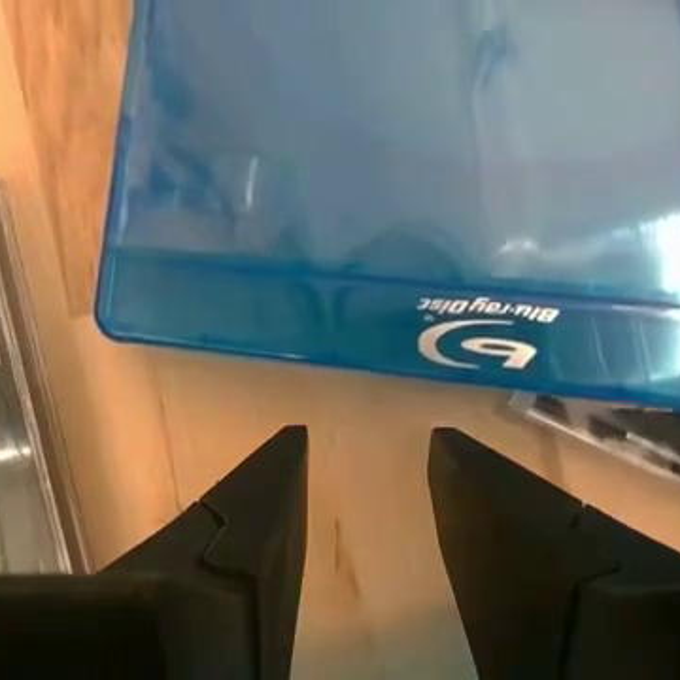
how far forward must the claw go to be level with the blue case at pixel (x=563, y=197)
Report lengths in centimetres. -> About 1.4 cm.
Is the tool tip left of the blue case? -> Yes.
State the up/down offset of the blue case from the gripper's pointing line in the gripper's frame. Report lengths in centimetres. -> Up 4.2 cm.
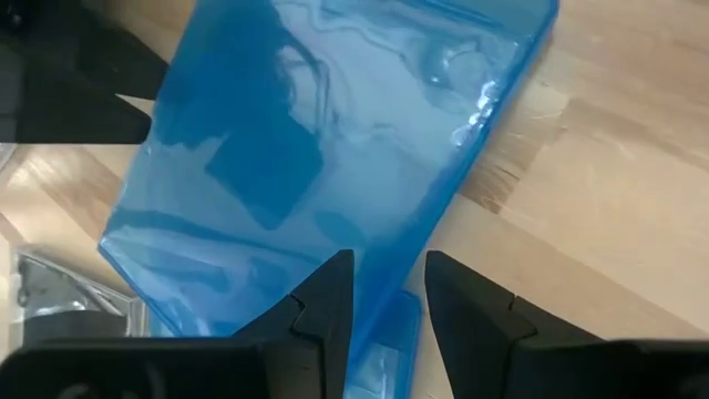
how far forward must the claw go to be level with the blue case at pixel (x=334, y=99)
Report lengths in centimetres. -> About 5.0 cm.
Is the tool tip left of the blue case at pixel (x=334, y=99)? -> No.
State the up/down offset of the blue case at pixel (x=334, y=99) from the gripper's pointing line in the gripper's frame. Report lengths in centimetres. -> Up 4.4 cm.
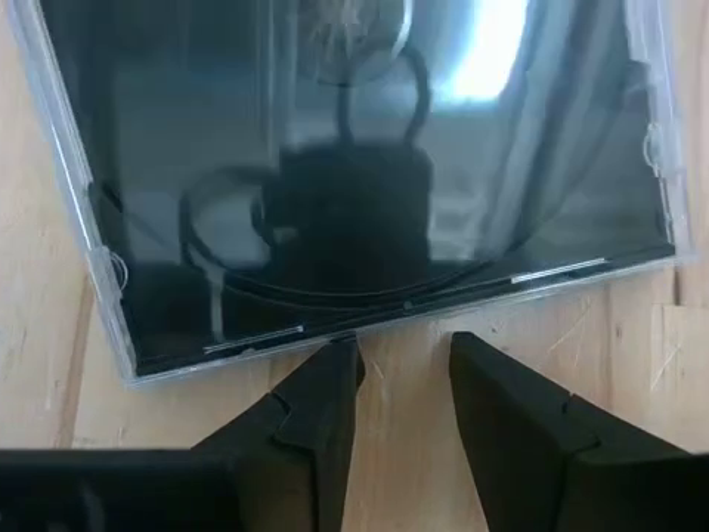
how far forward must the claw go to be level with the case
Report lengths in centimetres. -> About 0.6 cm.
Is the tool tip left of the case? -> No.
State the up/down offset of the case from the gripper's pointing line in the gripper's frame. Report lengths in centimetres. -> Up 4.1 cm.
